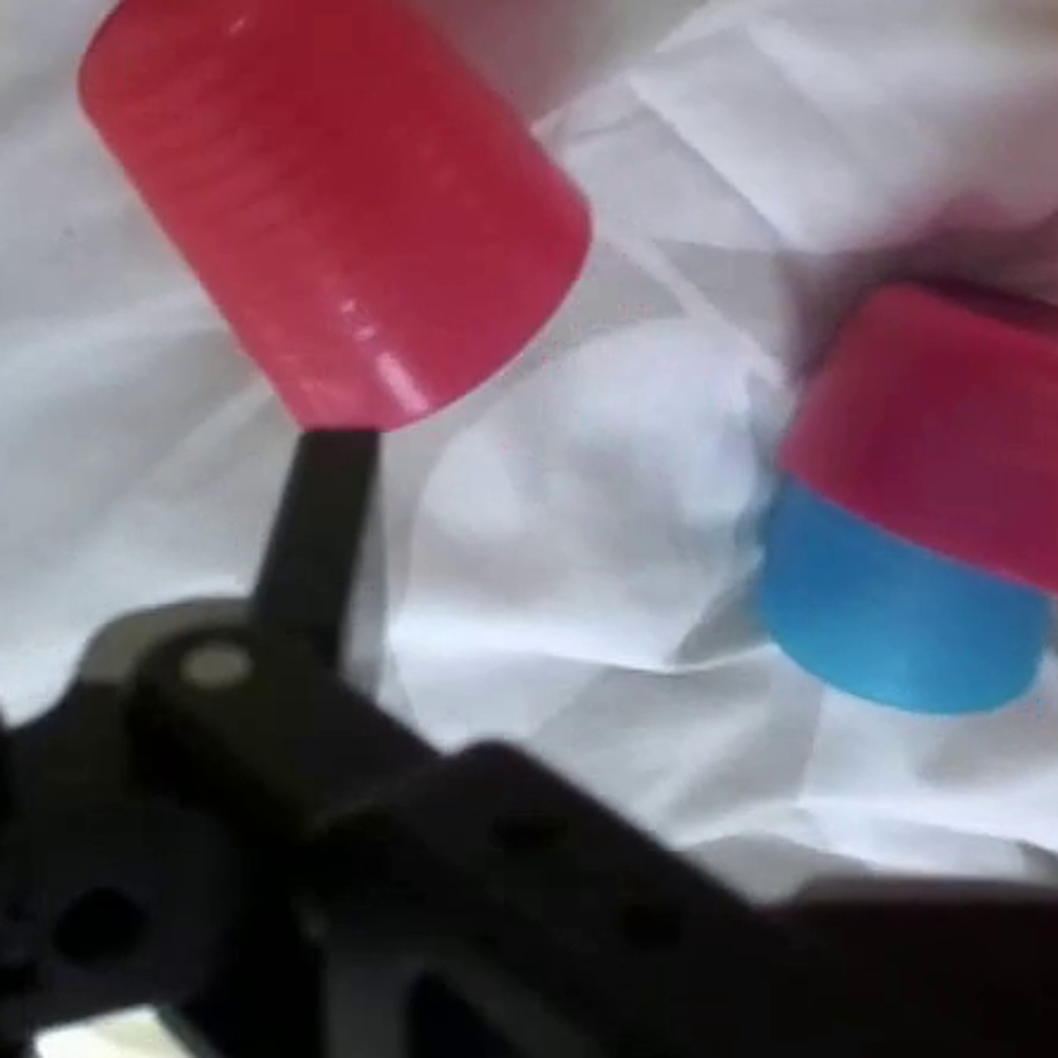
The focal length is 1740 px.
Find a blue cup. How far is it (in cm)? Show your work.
Position in the image: (897, 609)
Edges: (759, 561), (1032, 685)
Size in pixels = sqrt((1032 - 759)**2 + (685 - 561)**2) = 300 px
Physical size ~ 7.0 cm
Depth = focal length * physical size / size in pixels = 1740 * 7.0 / 300 = 40.6 cm
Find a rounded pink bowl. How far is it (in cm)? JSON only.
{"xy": [1052, 455], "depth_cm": 37.5}
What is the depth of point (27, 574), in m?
0.412
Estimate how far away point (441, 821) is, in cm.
9.1
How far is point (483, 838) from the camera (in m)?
0.090
